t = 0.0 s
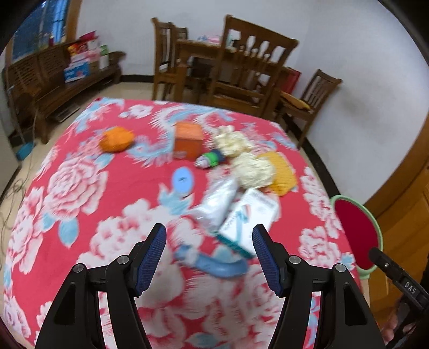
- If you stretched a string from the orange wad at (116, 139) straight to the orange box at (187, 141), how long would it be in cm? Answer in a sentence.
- The segment joining the orange wad at (116, 139) and the orange box at (187, 141) has a length of 11.9 centimeters.
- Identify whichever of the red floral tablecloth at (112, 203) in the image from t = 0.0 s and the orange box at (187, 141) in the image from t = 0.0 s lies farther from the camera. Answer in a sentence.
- Of the two, the red floral tablecloth at (112, 203) in the image from t = 0.0 s and the orange box at (187, 141) in the image from t = 0.0 s, the farther is the orange box.
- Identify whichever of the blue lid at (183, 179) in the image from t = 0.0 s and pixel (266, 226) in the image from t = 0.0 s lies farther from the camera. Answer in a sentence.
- Ranking the blue lid at (183, 179) in the image from t = 0.0 s and pixel (266, 226) in the image from t = 0.0 s by depth, the farther comes out as the blue lid at (183, 179) in the image from t = 0.0 s.
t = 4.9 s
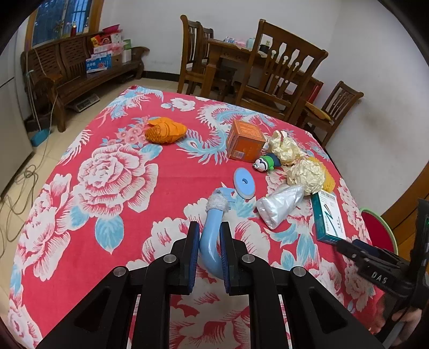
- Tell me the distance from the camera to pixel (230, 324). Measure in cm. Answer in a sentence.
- In this image, the depth of pixel (230, 324) is roughly 10.4 centimeters.
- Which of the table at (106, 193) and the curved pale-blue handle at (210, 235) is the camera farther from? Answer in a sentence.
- Of the table at (106, 193) and the curved pale-blue handle at (210, 235), the camera is farther from the table.
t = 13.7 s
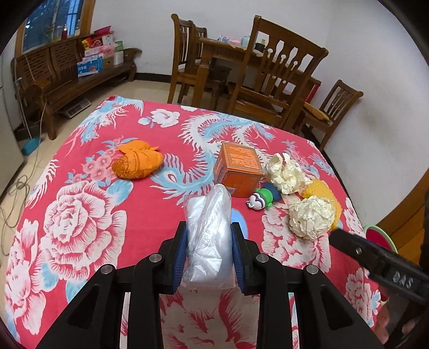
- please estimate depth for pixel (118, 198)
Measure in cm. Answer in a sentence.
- Pixel (118, 198) lies at roughly 16.1 centimeters from the camera.
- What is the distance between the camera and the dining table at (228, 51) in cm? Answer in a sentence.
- The image puts the dining table at (228, 51) at a depth of 75.5 centimeters.
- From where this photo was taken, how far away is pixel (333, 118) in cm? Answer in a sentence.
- From the viewpoint of this photo, pixel (333, 118) is 118.6 centimeters away.
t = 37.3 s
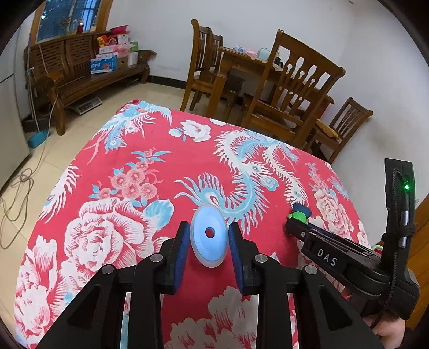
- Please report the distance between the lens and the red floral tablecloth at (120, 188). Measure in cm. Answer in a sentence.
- The red floral tablecloth at (120, 188) sits 16.8 centimeters from the camera.
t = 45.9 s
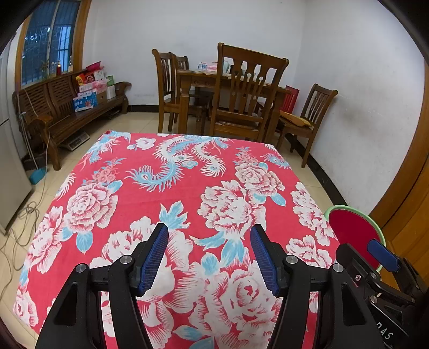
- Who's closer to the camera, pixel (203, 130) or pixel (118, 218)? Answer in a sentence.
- Comparing how far pixel (203, 130) and pixel (118, 218) are from the camera, the nearer is pixel (118, 218).
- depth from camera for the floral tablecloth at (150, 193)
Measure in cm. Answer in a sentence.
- From the viewpoint of this photo, the floral tablecloth at (150, 193) is 28.3 centimeters away.
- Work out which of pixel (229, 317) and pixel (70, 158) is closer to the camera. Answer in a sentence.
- Looking at pixel (229, 317) and pixel (70, 158), what sits nearer the lens is pixel (229, 317).
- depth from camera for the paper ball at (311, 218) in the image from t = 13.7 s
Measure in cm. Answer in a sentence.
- The image puts the paper ball at (311, 218) in the image from t = 13.7 s at a depth of 15.3 centimeters.
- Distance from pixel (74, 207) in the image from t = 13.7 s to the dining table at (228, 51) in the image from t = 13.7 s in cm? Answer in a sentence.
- The segment joining the dining table at (228, 51) in the image from t = 13.7 s and pixel (74, 207) in the image from t = 13.7 s has a length of 105.8 centimeters.
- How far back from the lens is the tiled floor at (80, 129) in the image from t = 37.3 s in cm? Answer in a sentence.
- The estimated depth of the tiled floor at (80, 129) in the image from t = 37.3 s from the camera is 102.4 centimeters.
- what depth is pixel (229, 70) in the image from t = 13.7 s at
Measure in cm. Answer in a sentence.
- The distance between the lens and pixel (229, 70) in the image from t = 13.7 s is 169.0 centimeters.
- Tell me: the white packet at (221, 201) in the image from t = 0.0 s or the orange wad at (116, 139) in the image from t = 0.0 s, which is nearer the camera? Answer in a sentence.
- In the comparison between the white packet at (221, 201) in the image from t = 0.0 s and the orange wad at (116, 139) in the image from t = 0.0 s, the closer to the camera is the white packet.
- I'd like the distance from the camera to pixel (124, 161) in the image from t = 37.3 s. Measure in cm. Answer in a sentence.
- Pixel (124, 161) in the image from t = 37.3 s is at a depth of 19.5 centimeters.
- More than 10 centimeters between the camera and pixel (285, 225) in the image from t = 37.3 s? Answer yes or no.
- Yes
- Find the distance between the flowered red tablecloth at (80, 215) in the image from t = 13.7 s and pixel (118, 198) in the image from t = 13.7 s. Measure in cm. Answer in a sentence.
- Measured in 3D, the distance from the flowered red tablecloth at (80, 215) in the image from t = 13.7 s to pixel (118, 198) in the image from t = 13.7 s is 4.9 centimeters.
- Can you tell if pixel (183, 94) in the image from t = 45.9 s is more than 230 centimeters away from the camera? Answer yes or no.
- No
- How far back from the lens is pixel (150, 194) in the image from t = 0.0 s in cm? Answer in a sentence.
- Pixel (150, 194) in the image from t = 0.0 s appears at a camera distance of 20.5 centimeters.
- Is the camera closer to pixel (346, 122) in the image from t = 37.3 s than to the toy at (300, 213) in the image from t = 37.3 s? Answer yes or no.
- No
